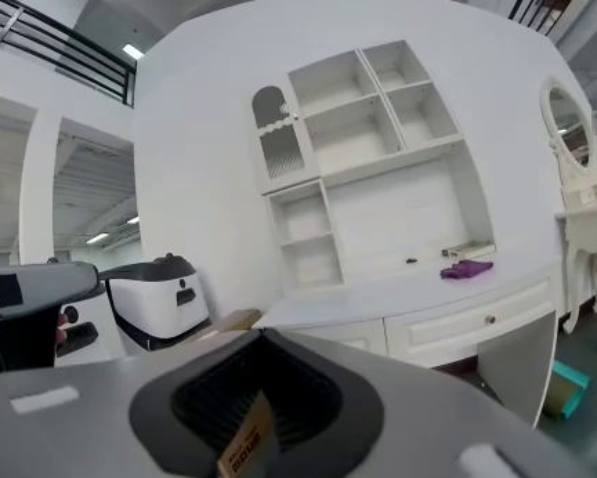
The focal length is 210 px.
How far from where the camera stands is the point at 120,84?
5.018 ft

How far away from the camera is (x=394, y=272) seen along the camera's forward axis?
93.1 centimetres

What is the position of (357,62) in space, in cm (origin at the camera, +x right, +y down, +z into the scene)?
(34.9, -94.6, 91.8)

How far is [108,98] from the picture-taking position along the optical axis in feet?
4.20

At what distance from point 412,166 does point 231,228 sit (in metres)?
1.11

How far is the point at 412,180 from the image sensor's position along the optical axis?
3.447ft

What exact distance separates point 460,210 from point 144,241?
2245 millimetres

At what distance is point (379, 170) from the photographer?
102.6 centimetres

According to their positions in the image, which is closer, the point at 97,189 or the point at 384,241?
the point at 384,241

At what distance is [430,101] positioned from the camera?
877mm

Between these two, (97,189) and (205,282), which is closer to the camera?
(205,282)

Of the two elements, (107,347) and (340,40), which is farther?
(340,40)

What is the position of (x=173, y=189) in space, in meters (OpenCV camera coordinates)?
(-0.950, -0.374, 1.393)

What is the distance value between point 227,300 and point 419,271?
109.2 cm

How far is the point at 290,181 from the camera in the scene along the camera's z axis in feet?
3.07

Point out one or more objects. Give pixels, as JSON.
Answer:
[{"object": "drawers", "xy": [482, 321]}]

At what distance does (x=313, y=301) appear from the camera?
0.79m

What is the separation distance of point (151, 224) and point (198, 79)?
4.263ft
